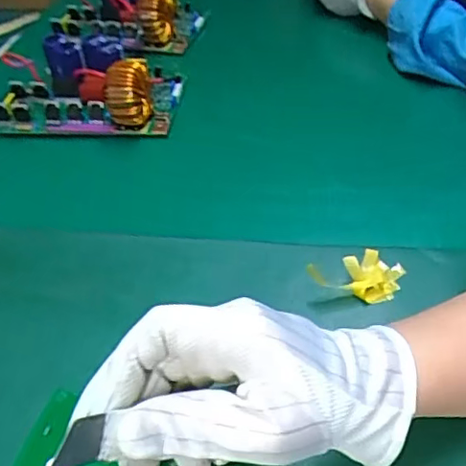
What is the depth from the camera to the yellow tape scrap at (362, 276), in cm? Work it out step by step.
Edge pixels: (308, 264), (393, 297)
Real size across the view ≈ 7.1 cm
Apparent size = √((393 - 308)² + (297 - 264)²) = 91 px
Focal length ≈ 560 px
Distance from the camera = focal length × real size / apparent size = 560 × 7.1 / 91 = 43.7 cm
